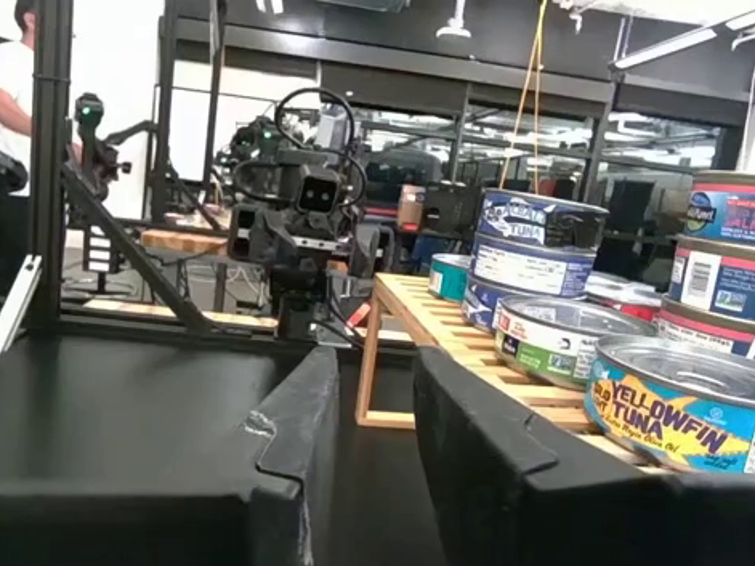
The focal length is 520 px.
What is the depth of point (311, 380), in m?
0.09
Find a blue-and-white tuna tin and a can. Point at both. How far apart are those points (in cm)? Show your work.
Blue-and-white tuna tin: pixel (532, 218), depth ≈ 35.3 cm
Can: pixel (699, 408), depth ≈ 19.2 cm
Difference across the image ≈ 9.1 cm
Depth difference = 35.3 - 19.2 = 16.1 cm
Total distance = sqrt(difference across the image^2 + depth difference^2) = sqrt(9.1^2 + 16.1^2) = 18.5 cm
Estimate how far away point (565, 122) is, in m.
3.81
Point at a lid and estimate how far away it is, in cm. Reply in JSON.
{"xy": [725, 377], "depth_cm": 21.2}
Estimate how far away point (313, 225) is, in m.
0.59
